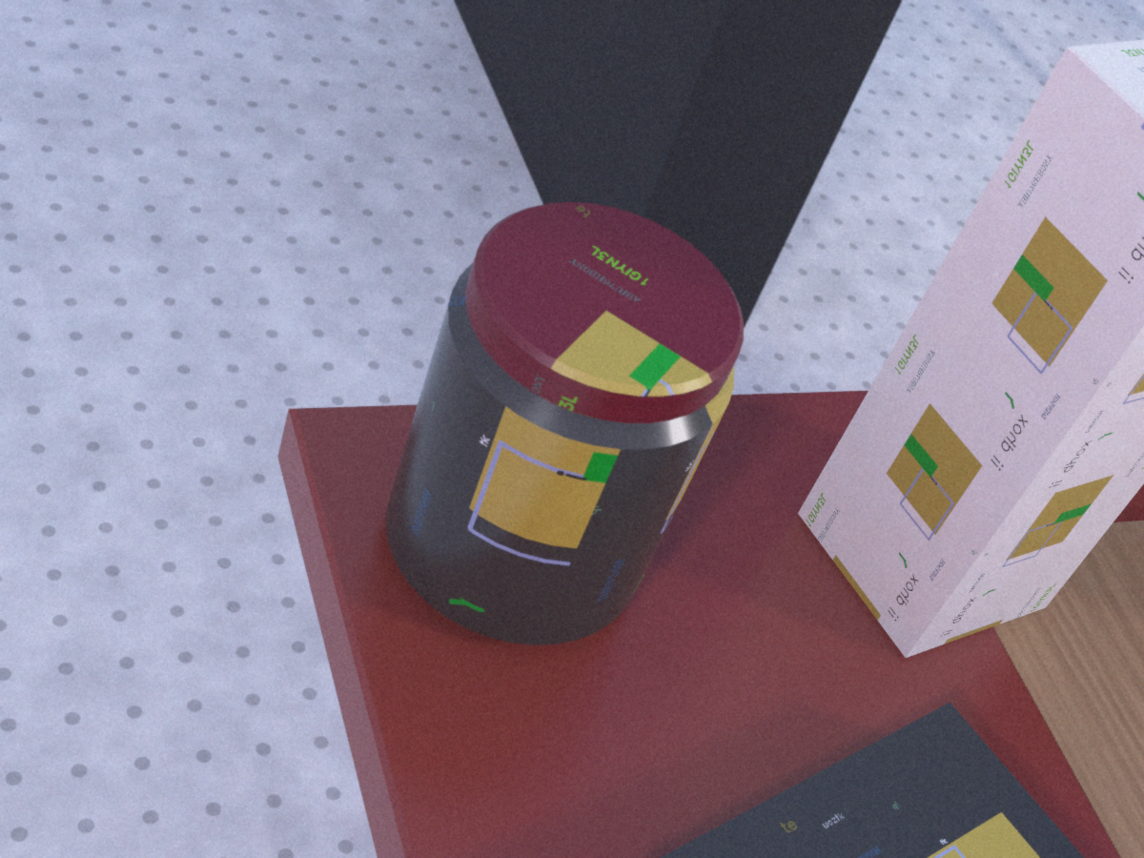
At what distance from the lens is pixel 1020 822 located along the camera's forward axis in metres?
0.499

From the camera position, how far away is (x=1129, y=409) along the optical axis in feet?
1.622

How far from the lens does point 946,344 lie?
51.8 centimetres

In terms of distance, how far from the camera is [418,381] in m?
1.568

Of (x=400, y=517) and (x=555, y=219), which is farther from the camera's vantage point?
(x=400, y=517)

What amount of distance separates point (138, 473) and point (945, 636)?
970 millimetres

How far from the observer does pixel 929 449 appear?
0.534 meters

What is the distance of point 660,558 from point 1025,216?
6.79 inches

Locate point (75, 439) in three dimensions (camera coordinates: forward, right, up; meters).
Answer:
(1.401, -0.431, -0.009)

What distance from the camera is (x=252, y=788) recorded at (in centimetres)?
121.7

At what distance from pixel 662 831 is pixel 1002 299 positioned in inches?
7.59

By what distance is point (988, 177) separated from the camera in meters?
2.130

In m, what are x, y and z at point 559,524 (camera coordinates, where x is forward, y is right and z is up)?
(0.473, -0.004, -0.028)

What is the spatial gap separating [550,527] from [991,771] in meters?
0.164

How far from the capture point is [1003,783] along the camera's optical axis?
0.508 m

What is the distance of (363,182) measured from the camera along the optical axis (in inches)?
69.16

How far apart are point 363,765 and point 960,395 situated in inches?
8.73

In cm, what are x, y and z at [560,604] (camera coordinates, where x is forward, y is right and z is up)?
(50.2, -0.4, -5.5)

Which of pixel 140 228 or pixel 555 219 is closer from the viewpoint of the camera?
pixel 555 219

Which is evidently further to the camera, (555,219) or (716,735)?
(716,735)

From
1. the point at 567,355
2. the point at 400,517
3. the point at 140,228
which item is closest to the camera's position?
the point at 567,355

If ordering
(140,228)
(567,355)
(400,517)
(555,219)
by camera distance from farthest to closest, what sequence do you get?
(140,228)
(400,517)
(555,219)
(567,355)

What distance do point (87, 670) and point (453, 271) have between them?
62.4cm
